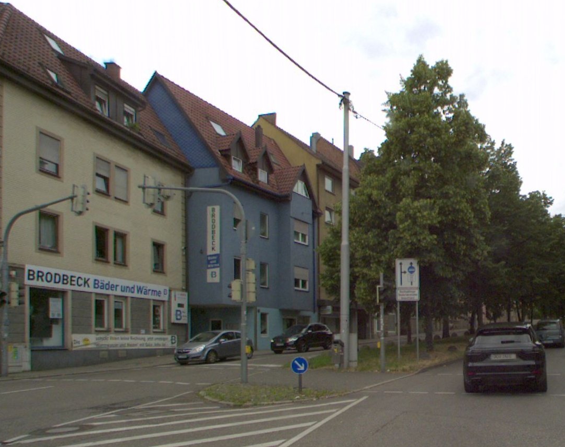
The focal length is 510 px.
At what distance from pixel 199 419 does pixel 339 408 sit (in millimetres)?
2500

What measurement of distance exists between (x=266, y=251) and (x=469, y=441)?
30.2m

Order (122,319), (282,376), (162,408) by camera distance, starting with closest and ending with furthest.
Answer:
1. (162,408)
2. (282,376)
3. (122,319)

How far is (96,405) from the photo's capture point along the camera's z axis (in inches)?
497

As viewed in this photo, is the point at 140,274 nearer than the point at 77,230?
No

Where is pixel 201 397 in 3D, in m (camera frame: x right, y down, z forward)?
(-1.91, 4.20, 13.20)

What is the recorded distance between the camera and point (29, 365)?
2348 cm

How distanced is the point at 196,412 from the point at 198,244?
74.5 ft

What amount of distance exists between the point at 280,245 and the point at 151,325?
10430mm

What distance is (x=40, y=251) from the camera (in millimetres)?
25176

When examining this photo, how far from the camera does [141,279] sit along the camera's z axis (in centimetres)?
3013

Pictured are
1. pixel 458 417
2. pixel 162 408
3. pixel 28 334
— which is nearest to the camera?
pixel 458 417

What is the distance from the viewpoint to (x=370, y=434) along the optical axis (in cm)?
717

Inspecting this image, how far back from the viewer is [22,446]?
318 inches

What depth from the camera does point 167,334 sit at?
31.4m

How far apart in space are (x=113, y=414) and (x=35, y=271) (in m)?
15.1

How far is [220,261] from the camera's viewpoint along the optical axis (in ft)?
108

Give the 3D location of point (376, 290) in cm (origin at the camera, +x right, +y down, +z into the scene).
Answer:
(368, 249, 2028)

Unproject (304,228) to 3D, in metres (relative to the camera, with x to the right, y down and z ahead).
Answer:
(1.83, 0.29, 38.39)

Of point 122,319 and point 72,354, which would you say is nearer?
point 72,354

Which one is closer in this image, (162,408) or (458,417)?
(458,417)

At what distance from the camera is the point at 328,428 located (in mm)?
7855

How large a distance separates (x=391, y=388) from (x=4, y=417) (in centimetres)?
786
